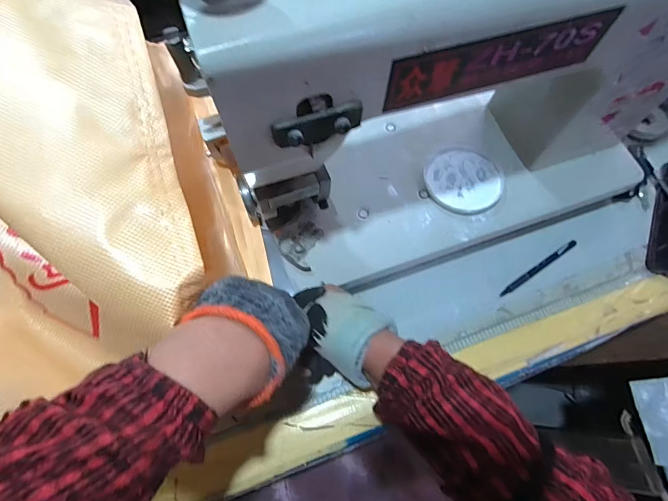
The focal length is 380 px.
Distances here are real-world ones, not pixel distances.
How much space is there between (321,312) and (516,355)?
23.9cm

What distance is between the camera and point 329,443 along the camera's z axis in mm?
383

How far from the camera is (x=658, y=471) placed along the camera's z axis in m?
0.57

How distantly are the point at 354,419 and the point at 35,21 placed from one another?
0.45 metres

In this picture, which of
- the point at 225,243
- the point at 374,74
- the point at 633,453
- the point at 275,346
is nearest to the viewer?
the point at 374,74

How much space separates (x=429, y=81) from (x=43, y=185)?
273mm

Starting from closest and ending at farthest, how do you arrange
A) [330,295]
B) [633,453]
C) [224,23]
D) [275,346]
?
[224,23] < [275,346] < [330,295] < [633,453]

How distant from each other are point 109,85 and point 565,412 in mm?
1350

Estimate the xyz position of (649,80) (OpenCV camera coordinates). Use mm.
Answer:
(290, -157, 344)

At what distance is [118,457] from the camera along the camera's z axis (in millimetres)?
190

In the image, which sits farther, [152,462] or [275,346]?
[275,346]

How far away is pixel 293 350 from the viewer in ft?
0.92

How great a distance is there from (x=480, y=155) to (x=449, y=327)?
20.8cm

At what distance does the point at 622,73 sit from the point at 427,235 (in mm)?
218

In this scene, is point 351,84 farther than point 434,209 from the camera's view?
No

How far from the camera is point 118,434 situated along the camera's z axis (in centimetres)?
18.6

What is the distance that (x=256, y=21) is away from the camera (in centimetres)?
19.2

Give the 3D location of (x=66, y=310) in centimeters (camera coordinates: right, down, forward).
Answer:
(-23.1, 5.2, 32.5)

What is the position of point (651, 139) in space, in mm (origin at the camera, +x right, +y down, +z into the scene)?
(443, -155, 523)

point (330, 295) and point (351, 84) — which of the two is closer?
point (351, 84)

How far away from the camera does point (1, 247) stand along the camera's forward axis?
29.4cm

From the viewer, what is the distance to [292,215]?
421mm

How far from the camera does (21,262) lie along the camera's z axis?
0.977 feet
